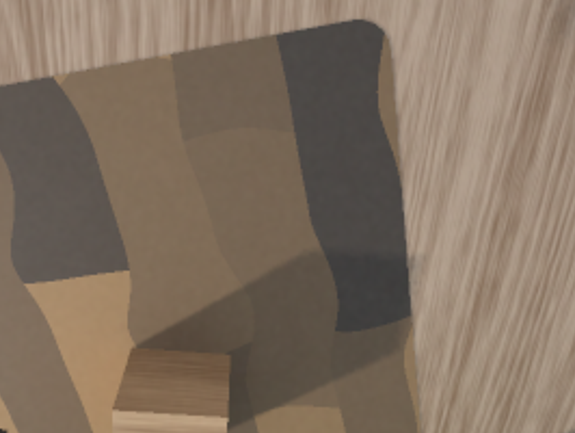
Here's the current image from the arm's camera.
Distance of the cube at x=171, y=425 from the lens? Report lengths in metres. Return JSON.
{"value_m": 0.158}
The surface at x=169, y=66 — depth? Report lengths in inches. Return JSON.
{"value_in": 6.2}
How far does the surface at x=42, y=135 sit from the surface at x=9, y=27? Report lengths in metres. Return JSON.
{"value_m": 0.026}
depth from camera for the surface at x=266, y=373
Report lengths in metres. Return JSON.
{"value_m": 0.190}
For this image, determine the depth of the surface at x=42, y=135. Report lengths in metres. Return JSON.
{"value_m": 0.160}
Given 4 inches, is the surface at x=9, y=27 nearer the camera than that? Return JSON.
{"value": false}
